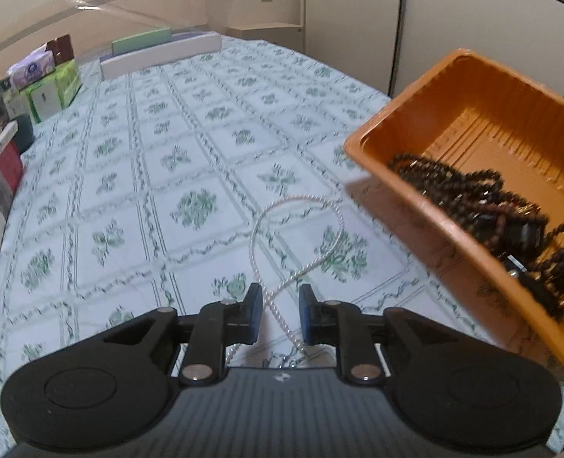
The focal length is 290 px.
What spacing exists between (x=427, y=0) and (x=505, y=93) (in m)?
1.176

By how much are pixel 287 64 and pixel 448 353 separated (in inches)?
26.46

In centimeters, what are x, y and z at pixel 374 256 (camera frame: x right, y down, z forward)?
(7.1, 2.2, 21.4)

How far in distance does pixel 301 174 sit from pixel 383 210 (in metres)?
0.090

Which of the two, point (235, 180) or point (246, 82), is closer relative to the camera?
point (235, 180)

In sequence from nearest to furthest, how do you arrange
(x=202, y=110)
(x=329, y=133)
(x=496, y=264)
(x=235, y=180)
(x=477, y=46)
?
(x=496, y=264) → (x=235, y=180) → (x=329, y=133) → (x=202, y=110) → (x=477, y=46)

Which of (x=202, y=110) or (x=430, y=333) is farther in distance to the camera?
(x=202, y=110)

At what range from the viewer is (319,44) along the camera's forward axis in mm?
1653

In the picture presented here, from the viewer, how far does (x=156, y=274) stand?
202 mm

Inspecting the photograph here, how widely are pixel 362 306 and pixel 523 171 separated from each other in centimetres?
21.8

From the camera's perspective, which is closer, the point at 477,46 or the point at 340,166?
the point at 340,166

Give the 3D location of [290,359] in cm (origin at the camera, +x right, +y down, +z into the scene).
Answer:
(0.5, 7.8, 16.0)

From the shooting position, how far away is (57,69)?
50.1cm

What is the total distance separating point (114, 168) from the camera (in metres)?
0.306

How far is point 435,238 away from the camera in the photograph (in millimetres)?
226

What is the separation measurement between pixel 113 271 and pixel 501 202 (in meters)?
0.335

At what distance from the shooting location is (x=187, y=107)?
417 millimetres

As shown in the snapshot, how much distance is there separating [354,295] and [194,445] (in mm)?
166

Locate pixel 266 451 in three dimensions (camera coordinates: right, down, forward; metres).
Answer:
(-0.003, 0.039, 0.039)

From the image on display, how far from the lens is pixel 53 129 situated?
416 mm

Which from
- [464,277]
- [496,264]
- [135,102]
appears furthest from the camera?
[135,102]

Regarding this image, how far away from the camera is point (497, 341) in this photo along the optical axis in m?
0.153

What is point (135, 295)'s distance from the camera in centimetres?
18.8
